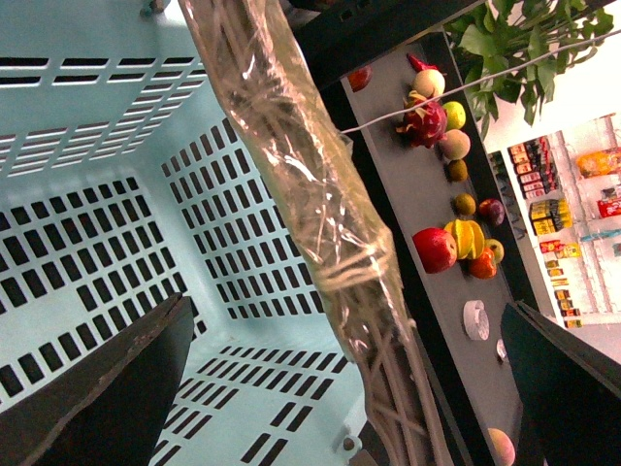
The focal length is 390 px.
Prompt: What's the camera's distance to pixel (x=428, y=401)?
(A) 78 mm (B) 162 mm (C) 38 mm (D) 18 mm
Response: (A)

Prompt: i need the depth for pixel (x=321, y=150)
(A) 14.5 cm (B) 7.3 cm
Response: (B)

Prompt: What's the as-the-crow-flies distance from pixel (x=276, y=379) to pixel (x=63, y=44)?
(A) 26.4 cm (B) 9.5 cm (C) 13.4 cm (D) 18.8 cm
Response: (A)

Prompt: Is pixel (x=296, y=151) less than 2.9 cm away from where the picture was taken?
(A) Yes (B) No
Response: (B)

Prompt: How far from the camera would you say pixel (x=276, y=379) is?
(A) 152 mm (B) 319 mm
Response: (B)

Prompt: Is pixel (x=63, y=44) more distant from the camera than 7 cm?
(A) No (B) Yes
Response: (B)

